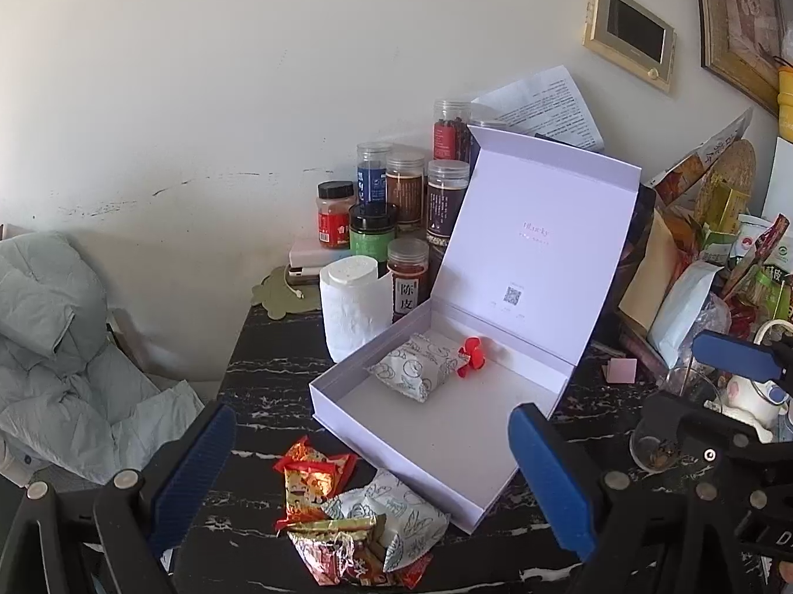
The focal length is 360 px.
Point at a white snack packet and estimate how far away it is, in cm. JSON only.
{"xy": [415, 525], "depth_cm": 25.2}
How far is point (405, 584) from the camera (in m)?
0.24
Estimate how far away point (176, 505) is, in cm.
6.7
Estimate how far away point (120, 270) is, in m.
0.68
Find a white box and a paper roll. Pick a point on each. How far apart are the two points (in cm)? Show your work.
White box: at (541, 228), depth ≈ 40.5 cm
Paper roll: at (356, 302), depth ≈ 41.3 cm
Gap in the image plane ≈ 24.6 cm
Depth gap = 41.3 - 40.5 = 0.8 cm
Total distance = √(gap in the image plane² + depth gap²) = √(24.6² + 0.8²) = 24.6 cm
